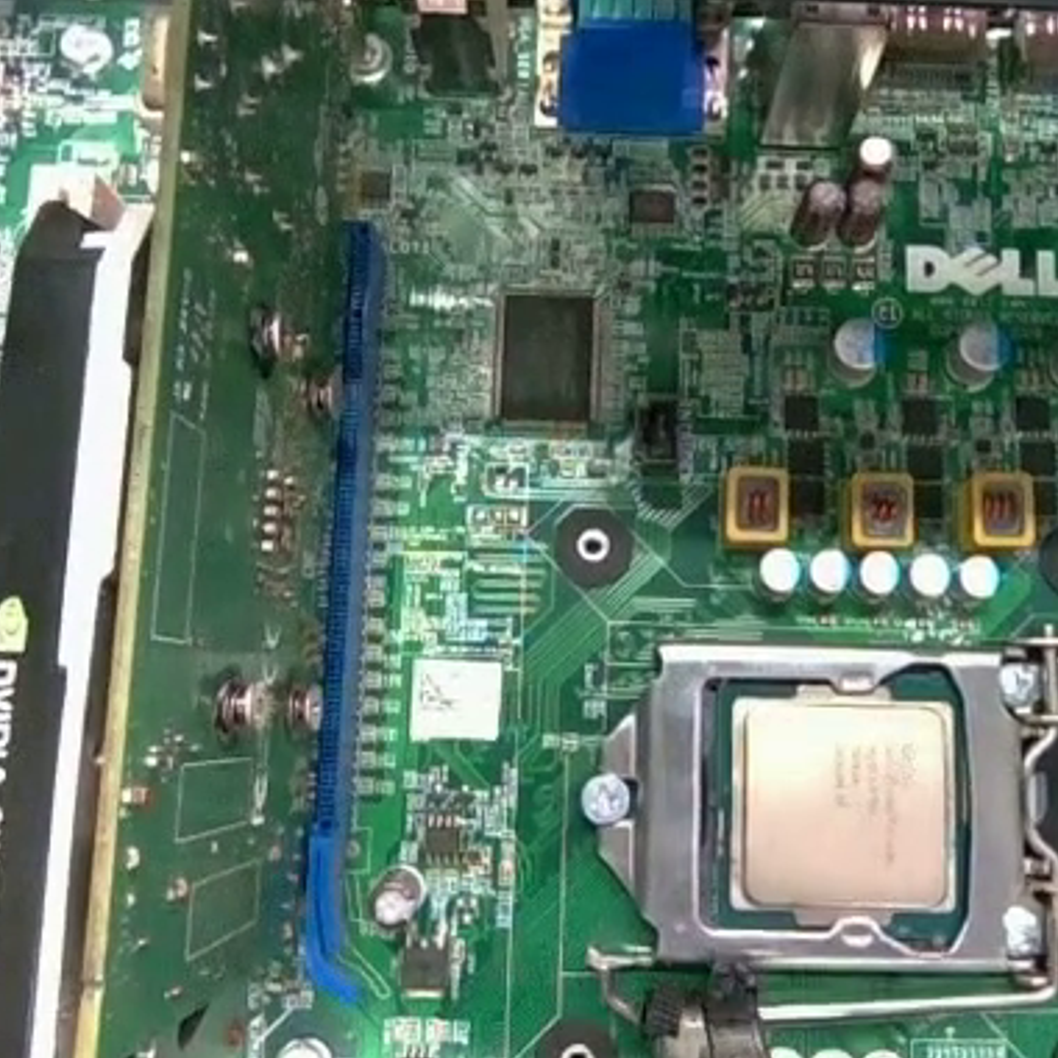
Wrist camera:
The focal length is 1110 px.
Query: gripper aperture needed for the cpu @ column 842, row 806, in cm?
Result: The cpu @ column 842, row 806: about 3.2 centimetres.
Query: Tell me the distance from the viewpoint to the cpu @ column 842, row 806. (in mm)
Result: The depth is 159 millimetres.
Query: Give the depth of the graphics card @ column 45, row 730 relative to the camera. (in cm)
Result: Roughly 9.4 centimetres from the viewpoint.
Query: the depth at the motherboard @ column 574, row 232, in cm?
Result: The camera is 17.6 centimetres from the motherboard @ column 574, row 232.
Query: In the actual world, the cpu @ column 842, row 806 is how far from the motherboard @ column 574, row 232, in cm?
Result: approx 9.8 centimetres
